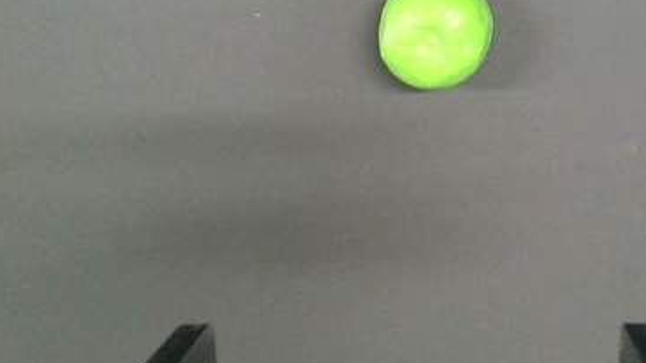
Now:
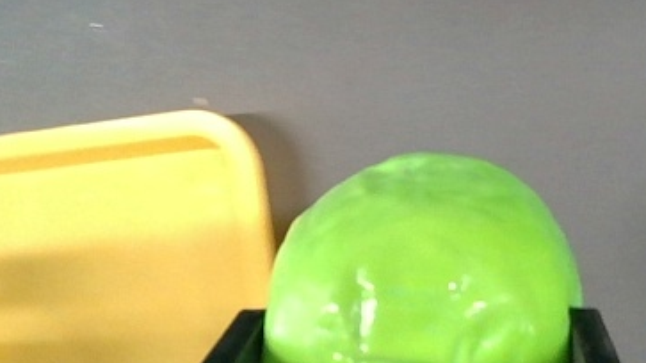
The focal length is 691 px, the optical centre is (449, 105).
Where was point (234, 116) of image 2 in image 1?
out of view
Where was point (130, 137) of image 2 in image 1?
out of view
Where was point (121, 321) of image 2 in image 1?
out of view
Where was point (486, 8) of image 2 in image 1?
out of view
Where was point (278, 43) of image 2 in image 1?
out of view
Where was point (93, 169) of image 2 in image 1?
out of view
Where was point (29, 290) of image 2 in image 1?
out of view
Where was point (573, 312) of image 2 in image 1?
on the gripper
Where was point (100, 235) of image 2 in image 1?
out of view
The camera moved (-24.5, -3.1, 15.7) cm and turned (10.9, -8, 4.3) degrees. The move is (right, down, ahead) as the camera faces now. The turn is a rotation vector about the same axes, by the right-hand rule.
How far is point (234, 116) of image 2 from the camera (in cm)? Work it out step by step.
In image 1: out of view, so can't triangulate
Depth by eye ≈ 39.6 cm
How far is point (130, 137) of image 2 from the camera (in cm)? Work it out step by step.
In image 1: out of view, so can't triangulate
Depth by eye ≈ 38.4 cm
